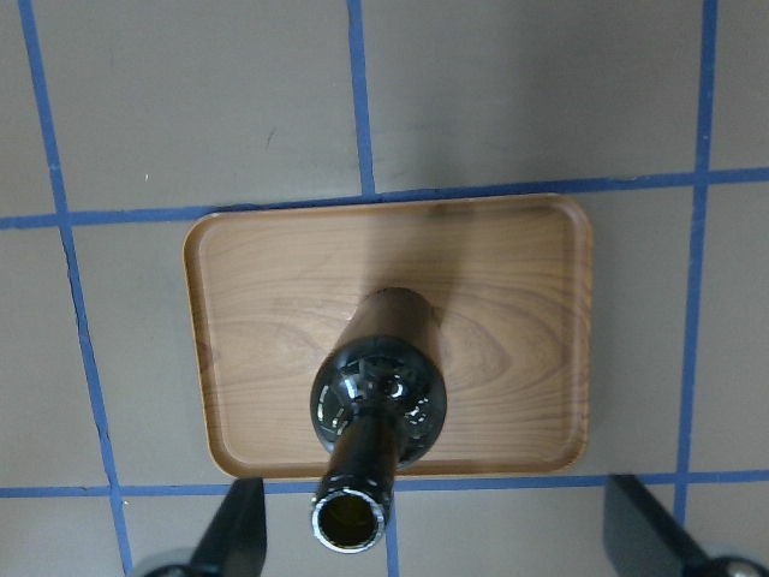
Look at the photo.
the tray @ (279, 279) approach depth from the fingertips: 286 millimetres
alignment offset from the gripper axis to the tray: Left: 100 millimetres and up: 34 millimetres
